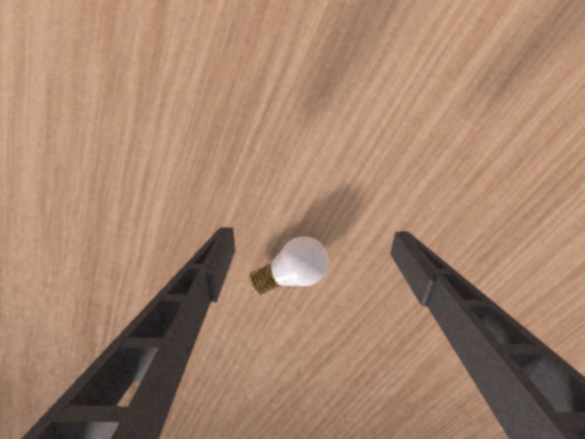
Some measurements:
1. Depth to the spot at pixel x=533, y=93, please. [centimeters]
11
2. Find out if the bulb located at x=293, y=266 is farther than 8 cm from the camera
Yes
3. distance from camera to the spot at pixel x=35, y=280? [centimeters]
14
4. How far is it from the spot at pixel x=533, y=93 over to the bulb located at x=293, y=266? [centimeters]
13
5. How far from the spot at pixel x=159, y=18 is the spot at pixel x=446, y=434? [centimeters]
41
